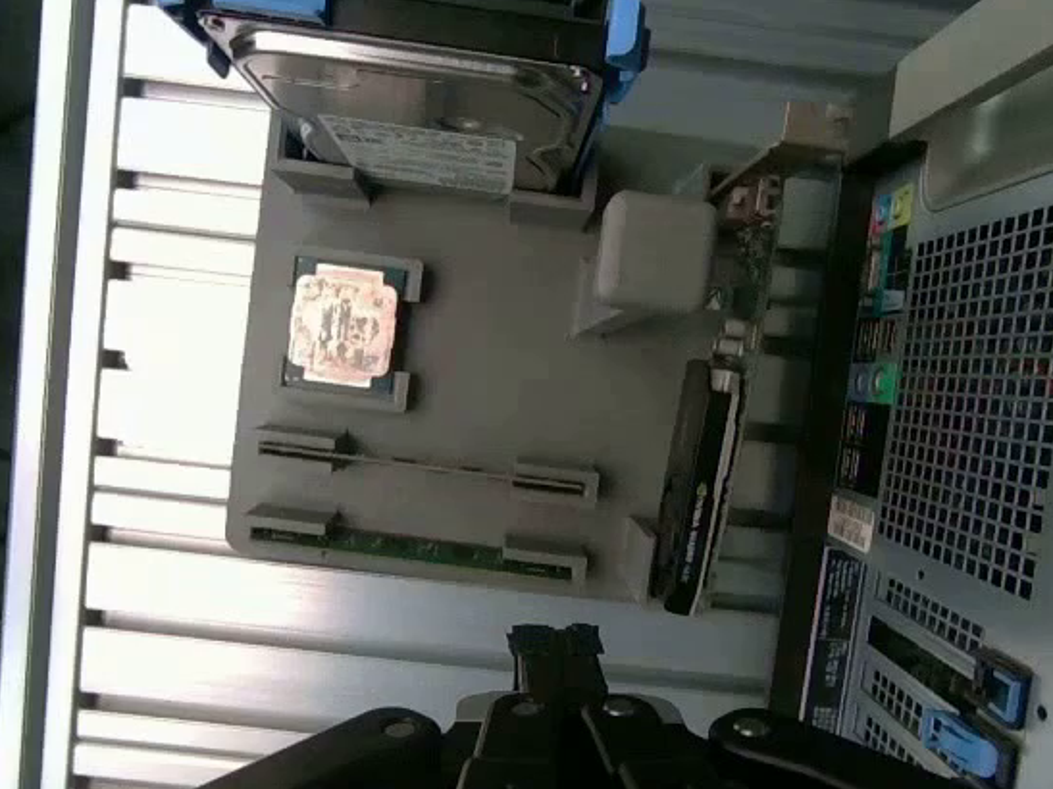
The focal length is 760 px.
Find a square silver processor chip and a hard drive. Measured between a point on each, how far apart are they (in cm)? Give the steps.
Square silver processor chip: pixel (345, 308), depth ~ 31.6 cm
Hard drive: pixel (412, 77), depth ~ 19.0 cm
Gap across the image ~ 6.0 cm
Depth gap = 31.6 - 19.0 = 12.6 cm
Total distance = sqrt(gap across the image**2 + depth gap**2) = sqrt(6.0**2 + 12.6**2) = 14.0 cm
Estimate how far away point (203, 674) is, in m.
0.353
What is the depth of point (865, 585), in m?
0.329
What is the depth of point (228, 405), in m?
0.342
